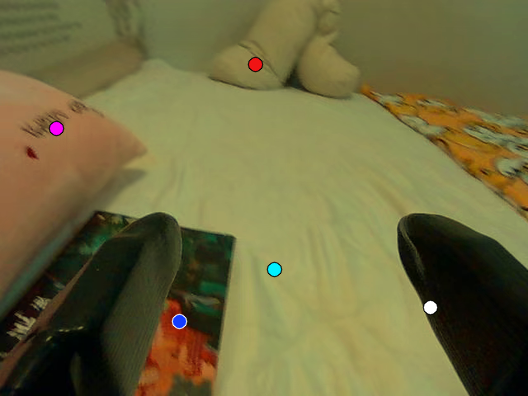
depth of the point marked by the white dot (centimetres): 8.7
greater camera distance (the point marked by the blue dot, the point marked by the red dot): point marked by the red dot
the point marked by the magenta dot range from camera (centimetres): 29.1
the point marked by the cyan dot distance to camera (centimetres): 33.4
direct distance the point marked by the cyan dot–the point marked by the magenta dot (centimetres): 23.7
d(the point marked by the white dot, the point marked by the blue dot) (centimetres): 20.7
